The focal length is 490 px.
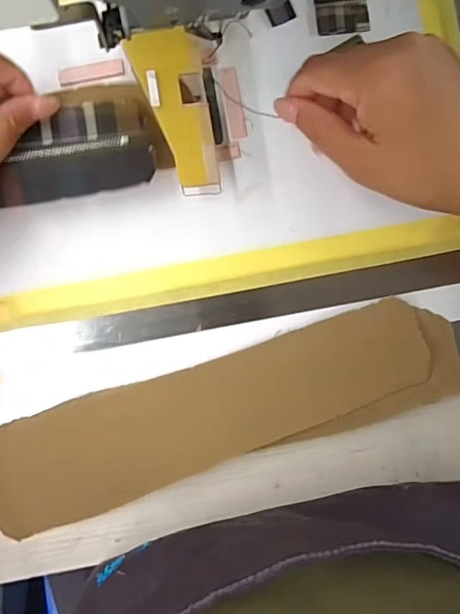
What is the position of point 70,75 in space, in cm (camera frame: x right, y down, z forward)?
(-10.3, -15.1, 31.2)

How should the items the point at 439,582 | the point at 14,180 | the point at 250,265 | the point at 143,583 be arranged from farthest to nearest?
the point at 250,265
the point at 14,180
the point at 143,583
the point at 439,582

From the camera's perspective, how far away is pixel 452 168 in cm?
24.3

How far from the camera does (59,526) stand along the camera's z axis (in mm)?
315

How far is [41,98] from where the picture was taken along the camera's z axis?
273 mm

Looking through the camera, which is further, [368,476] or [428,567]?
[368,476]

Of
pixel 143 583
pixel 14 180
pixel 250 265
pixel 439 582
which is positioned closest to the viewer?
pixel 439 582

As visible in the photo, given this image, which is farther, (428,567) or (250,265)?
(250,265)

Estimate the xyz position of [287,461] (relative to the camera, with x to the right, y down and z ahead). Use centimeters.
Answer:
(3.8, 10.2, 32.7)

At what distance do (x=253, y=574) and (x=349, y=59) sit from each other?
0.795 feet

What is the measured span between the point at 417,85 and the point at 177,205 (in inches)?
6.13

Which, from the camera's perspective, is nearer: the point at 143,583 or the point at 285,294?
the point at 143,583

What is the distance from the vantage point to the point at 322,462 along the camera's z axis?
0.33 m

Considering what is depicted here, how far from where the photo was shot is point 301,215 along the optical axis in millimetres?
313

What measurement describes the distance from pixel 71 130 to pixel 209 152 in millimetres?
83

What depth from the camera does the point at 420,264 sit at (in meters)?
0.32

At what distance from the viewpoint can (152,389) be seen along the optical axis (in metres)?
0.30

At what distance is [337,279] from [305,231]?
0.04 m

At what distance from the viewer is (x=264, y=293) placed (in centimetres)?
31.6

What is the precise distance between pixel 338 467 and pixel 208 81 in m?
0.27

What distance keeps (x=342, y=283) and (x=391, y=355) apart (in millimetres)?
55

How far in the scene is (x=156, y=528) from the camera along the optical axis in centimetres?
31.9

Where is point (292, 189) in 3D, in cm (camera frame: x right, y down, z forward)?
(4.1, -7.7, 31.5)
